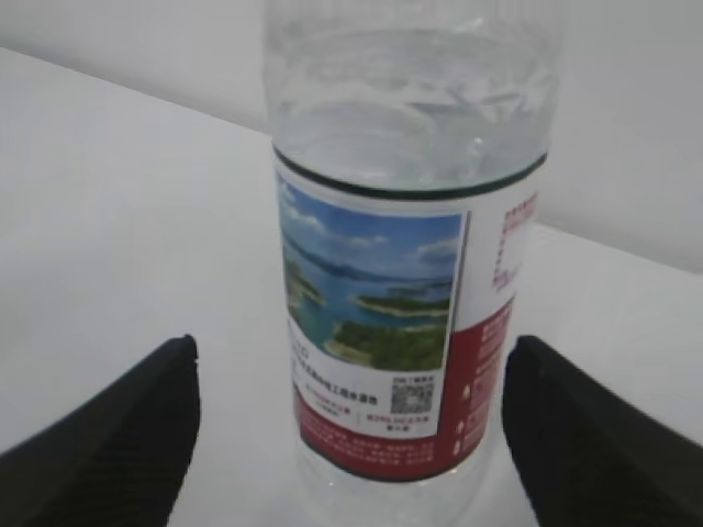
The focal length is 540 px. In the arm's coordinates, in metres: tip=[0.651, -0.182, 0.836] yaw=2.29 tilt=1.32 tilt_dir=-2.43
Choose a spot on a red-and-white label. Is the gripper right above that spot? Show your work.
Red-and-white label: pixel (401, 284)
Going straight down, the gripper lands at: (346, 389)
Error right in the image ≈ 0.011 m
Error up in the image ≈ 0.004 m
Image right, in the arm's axes = (cos(yaw), sin(yaw)) = (cos(2.29), sin(2.29)) = (-0.659, 0.752)
Image up, in the arm's axes = (-sin(yaw), cos(yaw)) = (-0.752, -0.659)
Move = error right * image right + error up * image up = 0.011 * (-0.659, 0.752) + 0.004 * (-0.752, -0.659) = (-0.010, 0.006) m
Goal = tip + move = (0.651, -0.182) + (-0.010, 0.006) = (0.641, -0.176) m
Length of the move = sqrt((-0.010)^2 + 0.006^2) = 0.012 m
Lined up (within 0.02 m)? 0.012 < 0.02, so yes
